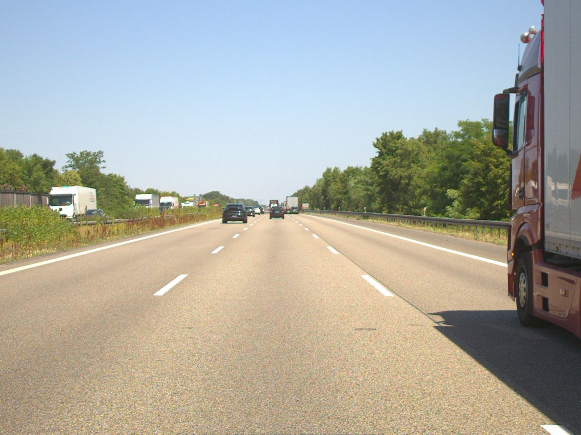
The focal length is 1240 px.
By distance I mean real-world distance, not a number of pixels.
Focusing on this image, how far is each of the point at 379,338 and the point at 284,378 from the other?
3232mm

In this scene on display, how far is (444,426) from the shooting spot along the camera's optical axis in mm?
8336

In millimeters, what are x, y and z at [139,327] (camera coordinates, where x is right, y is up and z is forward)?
(-1773, -1278, 14587)

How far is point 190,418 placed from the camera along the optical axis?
27.7 ft

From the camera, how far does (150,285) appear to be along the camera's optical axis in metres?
21.5

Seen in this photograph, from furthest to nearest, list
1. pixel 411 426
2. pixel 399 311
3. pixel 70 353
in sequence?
pixel 399 311
pixel 70 353
pixel 411 426

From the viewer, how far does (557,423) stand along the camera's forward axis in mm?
8464

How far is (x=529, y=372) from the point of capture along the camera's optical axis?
10902 millimetres

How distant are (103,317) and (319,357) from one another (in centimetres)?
448

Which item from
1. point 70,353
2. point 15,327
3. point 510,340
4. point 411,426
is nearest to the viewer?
point 411,426

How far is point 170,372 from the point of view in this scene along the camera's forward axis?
1073 cm

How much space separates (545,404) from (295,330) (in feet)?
17.8

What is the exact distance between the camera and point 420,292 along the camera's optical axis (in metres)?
20.2

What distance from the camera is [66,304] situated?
1773 centimetres

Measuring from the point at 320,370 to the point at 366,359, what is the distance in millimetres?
881

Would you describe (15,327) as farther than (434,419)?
Yes

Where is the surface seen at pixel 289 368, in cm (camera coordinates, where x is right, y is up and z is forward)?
(-1, -134, 1115)

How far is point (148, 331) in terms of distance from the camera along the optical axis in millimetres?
14068

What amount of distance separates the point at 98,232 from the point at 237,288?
25869 mm

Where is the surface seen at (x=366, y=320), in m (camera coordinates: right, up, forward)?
(0.95, -1.28, 15.52)

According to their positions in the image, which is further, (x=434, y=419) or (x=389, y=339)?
(x=389, y=339)

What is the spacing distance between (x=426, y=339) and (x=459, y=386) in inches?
133

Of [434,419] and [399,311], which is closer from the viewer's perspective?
[434,419]
